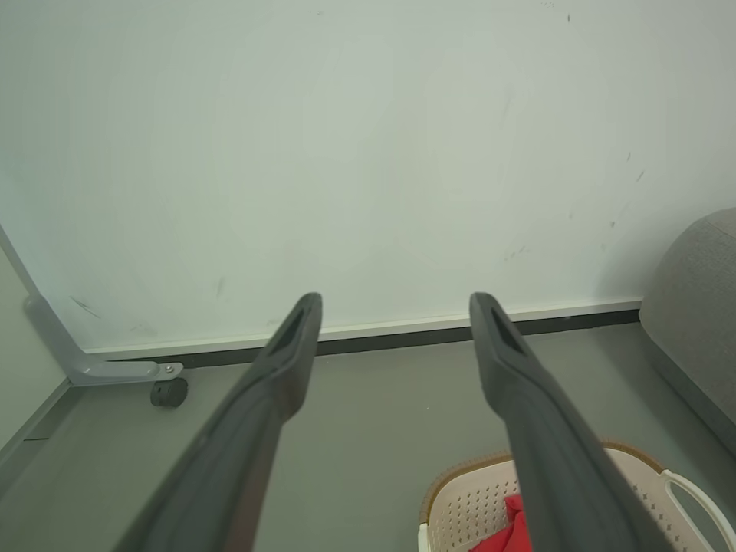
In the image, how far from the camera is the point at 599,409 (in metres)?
0.621

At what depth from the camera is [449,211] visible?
65.5cm

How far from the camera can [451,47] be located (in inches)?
21.08

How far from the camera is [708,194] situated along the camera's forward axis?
0.652 meters

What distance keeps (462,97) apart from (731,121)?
489mm

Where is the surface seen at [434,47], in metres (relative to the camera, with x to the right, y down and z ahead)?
(0.097, -0.329, 0.535)

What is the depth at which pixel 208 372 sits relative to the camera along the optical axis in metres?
0.778

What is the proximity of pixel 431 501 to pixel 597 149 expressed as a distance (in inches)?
23.95

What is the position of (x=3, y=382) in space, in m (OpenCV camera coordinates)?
(-0.557, 0.163, 0.568)

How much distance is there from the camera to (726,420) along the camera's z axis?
474mm

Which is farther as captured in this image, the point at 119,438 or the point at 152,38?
the point at 119,438

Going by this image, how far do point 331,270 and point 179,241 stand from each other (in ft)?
0.874

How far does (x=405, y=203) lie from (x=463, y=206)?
0.343ft

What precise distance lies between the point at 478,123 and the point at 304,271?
0.392 meters

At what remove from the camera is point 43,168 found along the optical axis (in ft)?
1.948

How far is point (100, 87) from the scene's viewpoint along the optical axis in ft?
1.793

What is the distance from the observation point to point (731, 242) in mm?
480

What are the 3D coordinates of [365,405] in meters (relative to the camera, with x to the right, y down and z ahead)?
(-0.003, 0.242, 0.686)

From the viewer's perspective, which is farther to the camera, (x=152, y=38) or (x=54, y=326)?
(x=54, y=326)

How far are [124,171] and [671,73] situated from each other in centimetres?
88.2

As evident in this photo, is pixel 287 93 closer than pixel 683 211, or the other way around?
pixel 287 93
